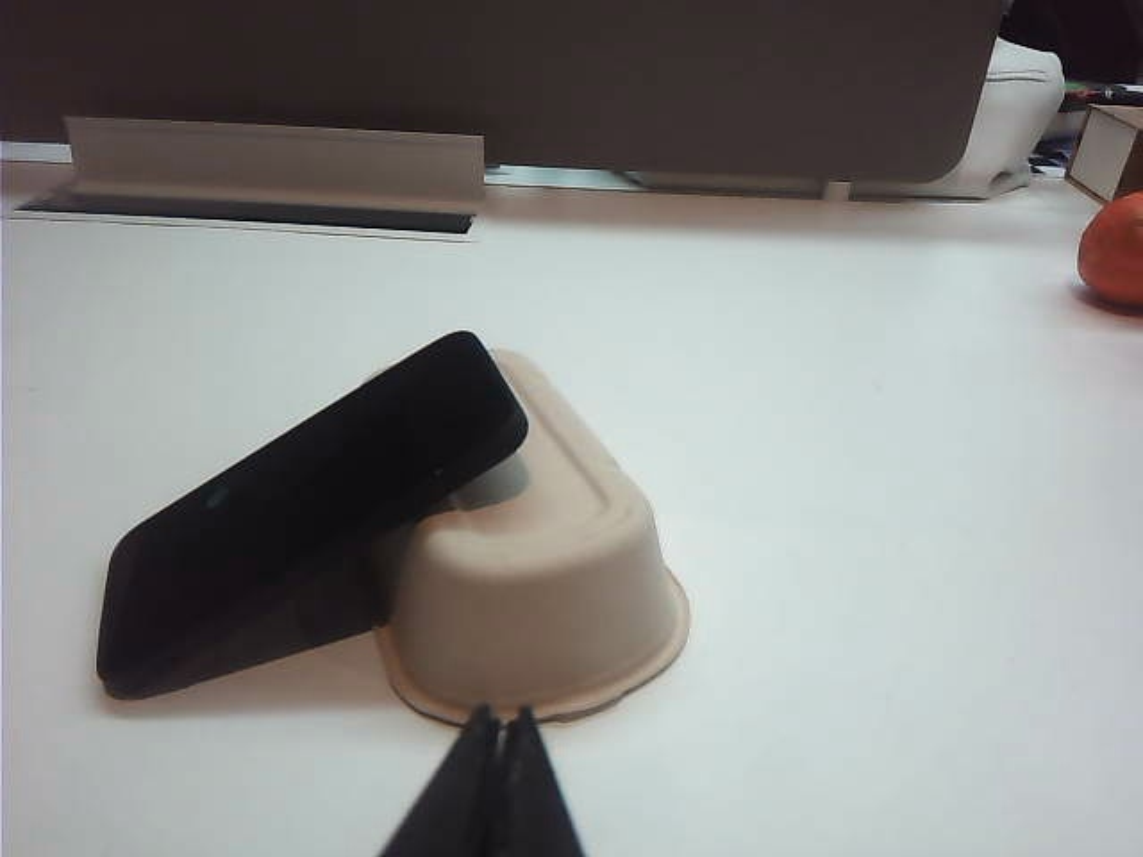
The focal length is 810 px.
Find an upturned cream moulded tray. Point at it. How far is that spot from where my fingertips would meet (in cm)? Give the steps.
Where the fingertips would meet: at (505, 741), depth ≈ 9.6 cm
Upturned cream moulded tray: at (534, 570), depth ≈ 25.6 cm
Ahead = object depth - fingertip depth = 25.6 - 9.6 = 16.0 cm
Right of the fingertips ≈ -0.6 cm
Down from the fingertips ≈ 0.8 cm
Distance = √(ahead² + right² + down²) = √(16.0² + (-0.6)² + 0.8²) = 16.0 cm
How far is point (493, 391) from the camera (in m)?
0.290
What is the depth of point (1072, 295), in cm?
58.5
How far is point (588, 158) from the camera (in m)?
0.742
